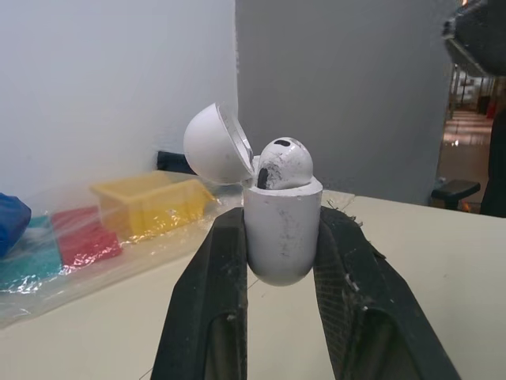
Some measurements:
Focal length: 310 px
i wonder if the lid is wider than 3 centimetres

no

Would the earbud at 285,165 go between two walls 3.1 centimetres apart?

yes

